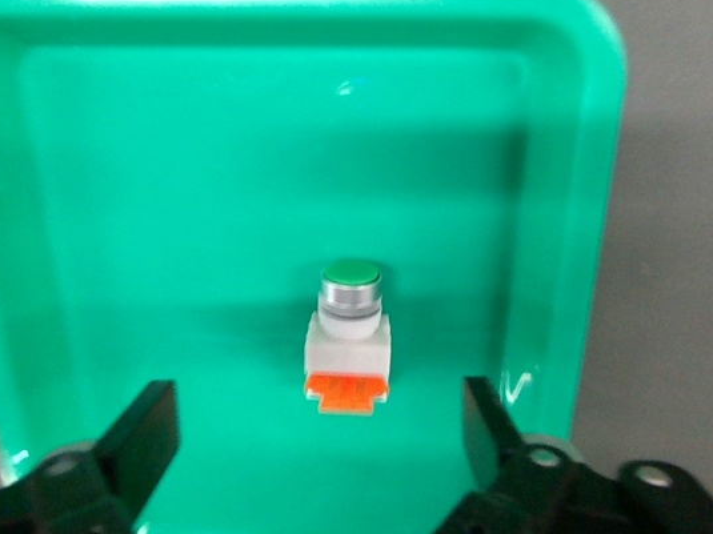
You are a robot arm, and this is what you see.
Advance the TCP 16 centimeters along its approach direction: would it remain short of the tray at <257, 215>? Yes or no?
No.

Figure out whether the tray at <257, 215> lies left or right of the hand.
Left.

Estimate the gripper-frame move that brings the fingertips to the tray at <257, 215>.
Left by 3.3 centimeters; up by 5.8 centimeters; forward by 7.4 centimeters.

